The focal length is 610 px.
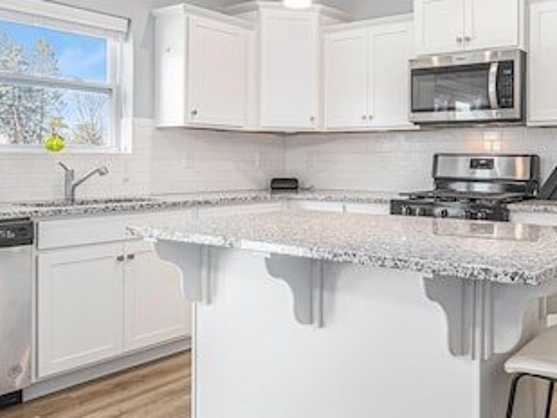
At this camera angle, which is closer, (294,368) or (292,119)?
(294,368)

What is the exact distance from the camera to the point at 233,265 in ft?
7.80

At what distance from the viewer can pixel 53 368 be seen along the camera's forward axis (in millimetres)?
3391

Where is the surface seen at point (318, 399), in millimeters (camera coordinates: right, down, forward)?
(144, 637, 2132)

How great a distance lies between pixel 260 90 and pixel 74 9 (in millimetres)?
1341

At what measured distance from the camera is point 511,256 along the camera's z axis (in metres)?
1.44

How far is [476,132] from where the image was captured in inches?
164

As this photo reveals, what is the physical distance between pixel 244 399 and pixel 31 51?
2.63 m

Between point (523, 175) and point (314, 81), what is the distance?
1748 millimetres

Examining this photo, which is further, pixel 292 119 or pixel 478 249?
pixel 292 119

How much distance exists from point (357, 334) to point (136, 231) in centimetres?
81

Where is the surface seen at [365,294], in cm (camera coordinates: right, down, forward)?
(28, 27, 198)

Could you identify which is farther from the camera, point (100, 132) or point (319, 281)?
point (100, 132)

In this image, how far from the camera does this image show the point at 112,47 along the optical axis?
4.32 metres

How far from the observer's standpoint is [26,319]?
325 centimetres

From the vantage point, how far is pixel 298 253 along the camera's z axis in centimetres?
168

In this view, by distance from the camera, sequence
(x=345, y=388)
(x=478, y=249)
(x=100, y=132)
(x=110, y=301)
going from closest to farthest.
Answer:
(x=478, y=249) < (x=345, y=388) < (x=110, y=301) < (x=100, y=132)

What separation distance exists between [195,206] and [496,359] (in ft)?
8.14

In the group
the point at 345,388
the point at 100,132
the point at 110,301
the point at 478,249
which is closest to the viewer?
the point at 478,249

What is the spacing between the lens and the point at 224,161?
16.2 feet

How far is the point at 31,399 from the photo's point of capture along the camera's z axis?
3389mm

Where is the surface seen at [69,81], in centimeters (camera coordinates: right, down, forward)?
(-130, -82, 412)

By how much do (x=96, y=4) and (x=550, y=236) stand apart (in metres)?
3.33
